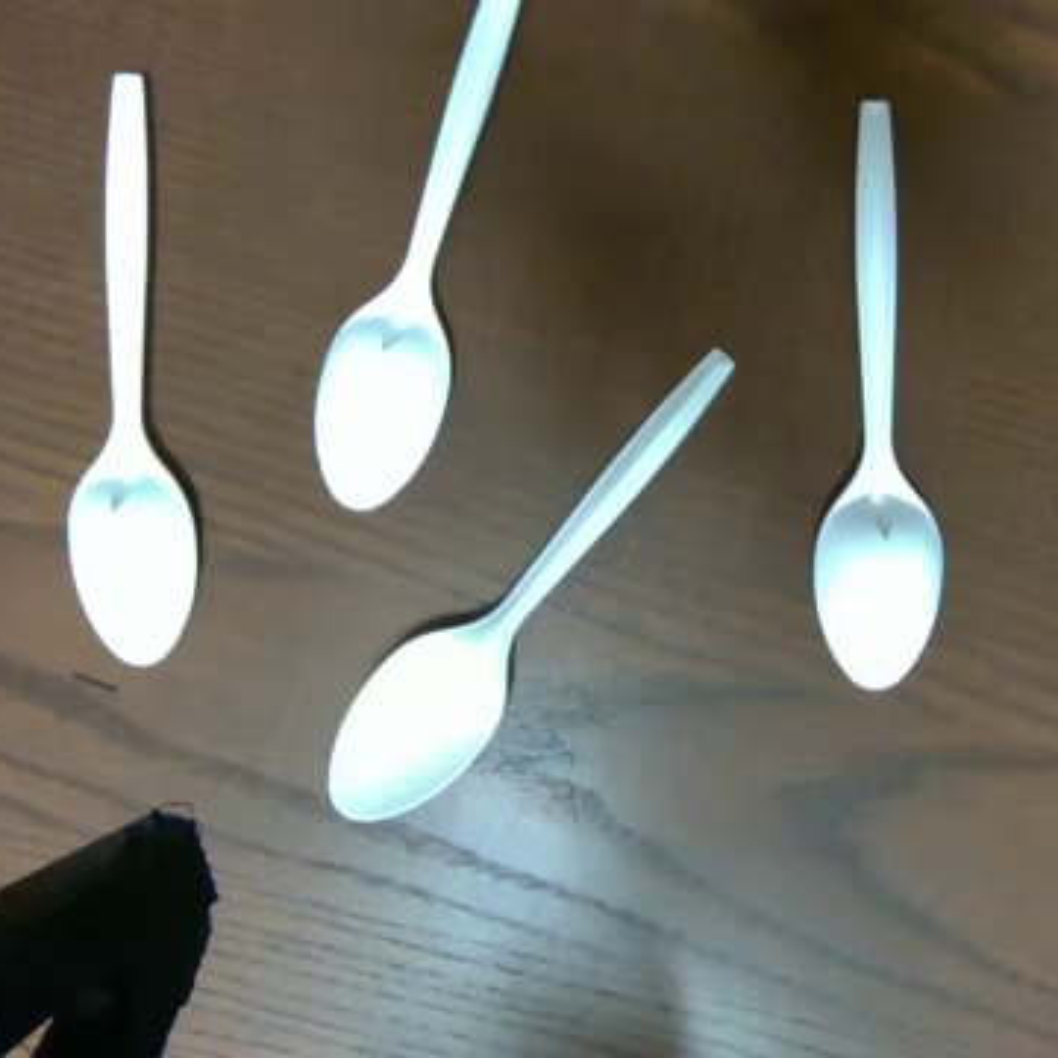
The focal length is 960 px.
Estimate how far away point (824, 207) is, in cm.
27.6
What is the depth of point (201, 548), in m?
0.279
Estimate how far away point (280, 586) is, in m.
0.281
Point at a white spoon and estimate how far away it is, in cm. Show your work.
Pixel: (127, 515)
Edge pixels: (132, 74), (132, 662)
Apparent size = 662 − 74 = 588 px
True size ≈ 17.0 cm
Distance from the camera = focal length × true size / apparent size = 960 × 17.0 / 588 = 27.8 cm
